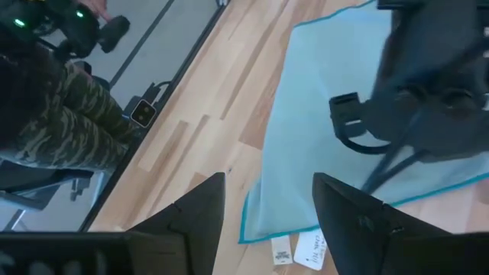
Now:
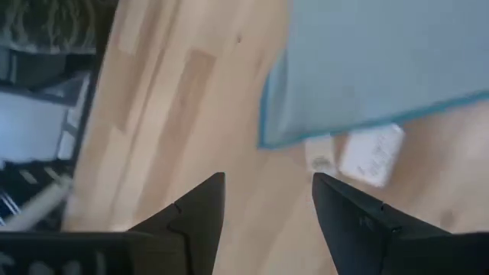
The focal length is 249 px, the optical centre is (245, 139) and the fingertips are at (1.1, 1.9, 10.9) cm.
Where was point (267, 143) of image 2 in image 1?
[245, 240]
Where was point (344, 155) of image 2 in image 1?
[296, 249]
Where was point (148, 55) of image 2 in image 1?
[162, 173]
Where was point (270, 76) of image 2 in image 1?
[249, 192]
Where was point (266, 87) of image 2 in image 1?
[246, 199]
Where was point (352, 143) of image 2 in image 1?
[301, 242]
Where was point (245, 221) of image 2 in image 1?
out of view
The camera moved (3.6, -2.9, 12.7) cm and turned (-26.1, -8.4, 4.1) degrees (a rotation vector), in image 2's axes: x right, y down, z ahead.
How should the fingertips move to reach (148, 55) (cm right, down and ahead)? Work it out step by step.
Match in image 1: (162, 173)
Lens distortion: small
Corrected for the turn = (162, 173) rotated by (26.1, 8.4, -4.1) degrees = (198, 62)
Parallax in x = 198 - 148 = 50 px
Pixels from centre = 198 - 245 = -47 px
Depth = (focal length * move right - pixels from centre * move ahead) / parallax = (249 * 3.6 - (-47) * 12.7) / 50 = (896.4 - (-596.9)) / 50 = 1493.3 / 50 = 29.9 cm
Right of the camera = (x - centre x) * depth / focal length = (148 - 245) * 29.9 / 249 = -11.6 cm
Down from the camera = (y - centre y) * depth / focal length = (55 - 139) * 29.9 / 249 = -10.1 cm
From the fingertips = (right, down, depth) - fingertips = (-11.6, -10.1, 29.9) - (1.1, 1.9, 10.9) = (-12.7, -12.0, 19.0) cm
Is that point where the fingertips would close? no
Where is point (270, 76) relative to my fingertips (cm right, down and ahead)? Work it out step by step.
Match in image 1: (249, 192)
Lens distortion: small
Corrected for the turn = (249, 192) rotated by (26.1, 8.4, -4.1) degrees = (286, 75)
Parallax in x = 286 - 270 = 16 px
Pixels from centre = 286 - 245 = 41 px
Depth = (focal length * move right - pixels from centre * move ahead) / parallax = (249 * 3.6 - 41 * 12.7) / 16 = (896.4 - 520.7) / 16 = 375.7 / 16 = 23.5 cm
Right of the camera = (x - centre x) * depth / focal length = (270 - 245) * 23.5 / 249 = 2.4 cm
Down from the camera = (y - centre y) * depth / focal length = (76 - 139) * 23.5 / 249 = -5.9 cm
From the fingertips = (right, down, depth) - fingertips = (2.4, -5.9, 23.5) - (1.1, 1.9, 10.9) = (1.3, -7.8, 12.6) cm
Is that point where the fingertips would close? no
